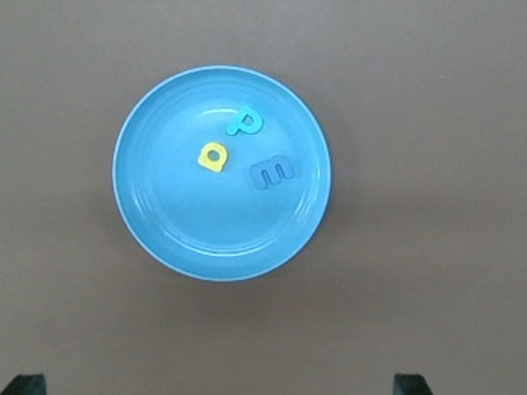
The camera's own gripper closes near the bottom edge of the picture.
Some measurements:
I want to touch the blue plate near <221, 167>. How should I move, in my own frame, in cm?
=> 2.5 centimetres left, 2.7 centimetres up, 38.6 centimetres forward
